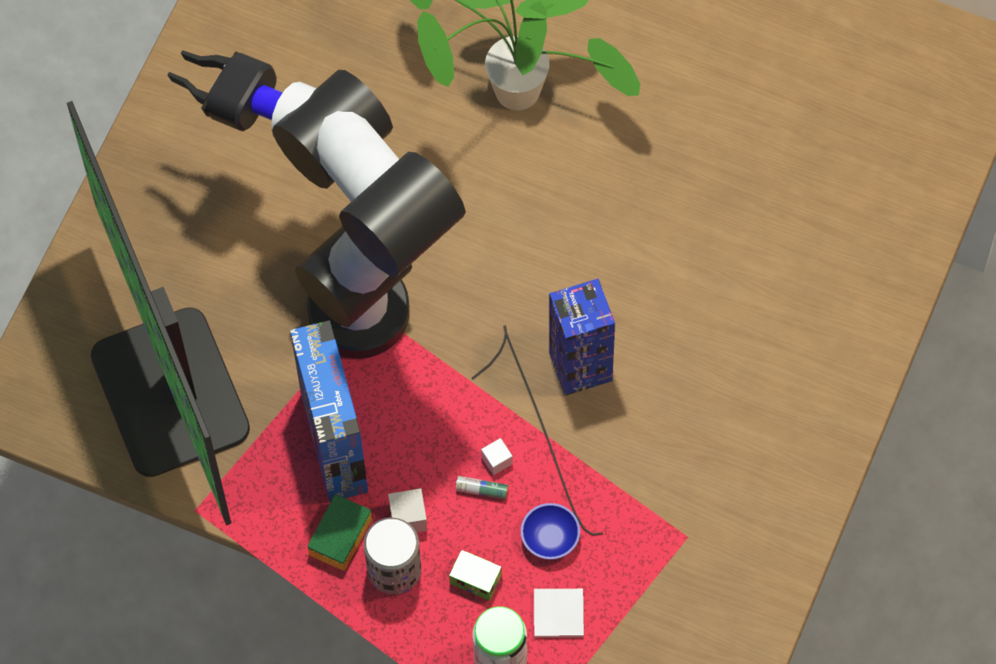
How far away from the viewer does the box near x=329, y=410 sit (centimetres)? Roughly is fine. Answer: 454
How far away from the viewer does the jar near x=499, y=637 sit (centimetres)? Roughly is fine. Answer: 452
How far away from the viewer does the cube near x=409, y=508 sit (centimetres)? Roughly is fine. Answer: 468
How far away from the viewer does the point at x=222, y=4 sit (centimetres)? Roughly is fine. Answer: 504
How far away from the viewer does the point at x=152, y=387 sit (centimetres)? Roughly is fine. Answer: 479
How far away from the viewer does the point at x=213, y=543 sit (centimetres)? Roughly is fine. Answer: 558
Not the pixel distance, the real one: how far is the cube near x=409, y=508 from the box near x=329, y=410 (centimetres)? Roughly is fine. Answer: 22
Give the depth of the point at x=147, y=371 relative to the camera. Give it in centimetres. Roughly is fine. Answer: 480
